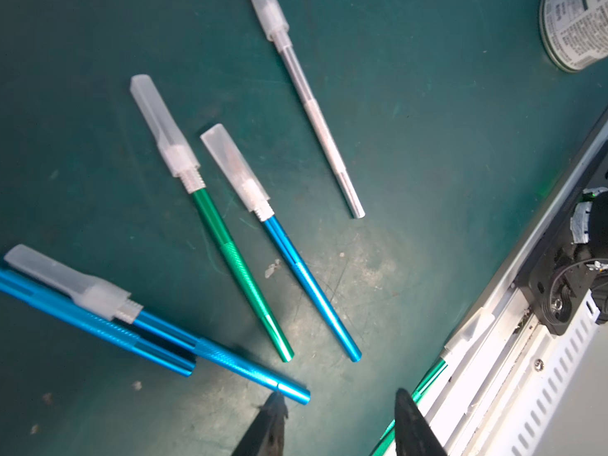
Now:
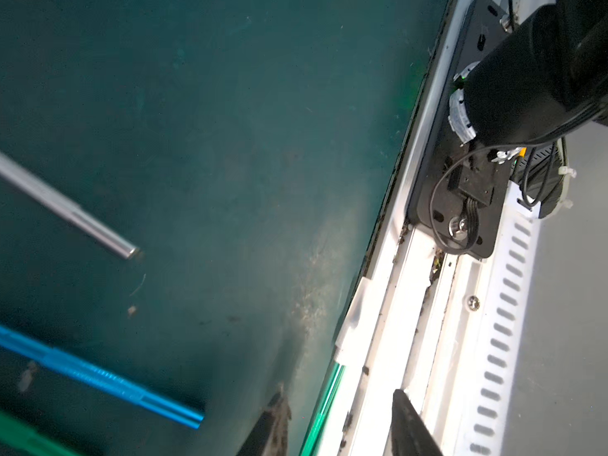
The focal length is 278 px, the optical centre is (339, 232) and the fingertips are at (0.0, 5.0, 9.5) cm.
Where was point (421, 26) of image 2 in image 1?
[569, 138]
